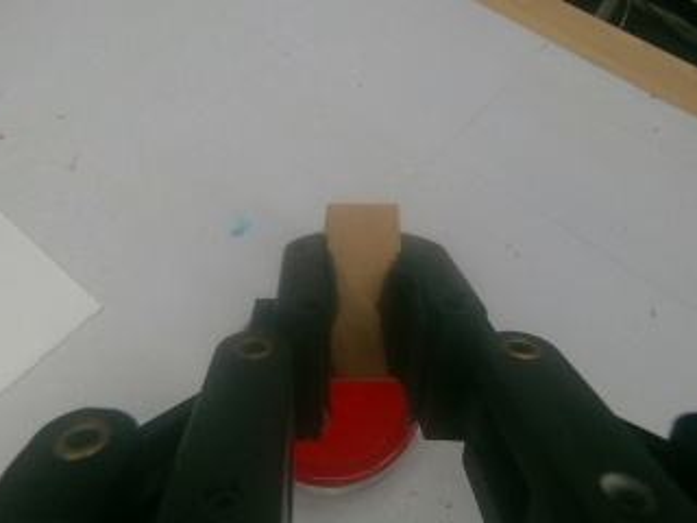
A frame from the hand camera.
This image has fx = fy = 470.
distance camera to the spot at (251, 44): 30.1 centimeters.
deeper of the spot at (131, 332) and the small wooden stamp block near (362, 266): The spot at (131, 332).
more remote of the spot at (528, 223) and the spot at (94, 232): The spot at (528, 223).
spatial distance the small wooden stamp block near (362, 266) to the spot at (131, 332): 13.4 centimeters.
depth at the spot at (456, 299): 8.6 centimeters.
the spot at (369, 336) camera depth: 10.1 centimeters.
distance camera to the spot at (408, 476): 18.4 centimeters.
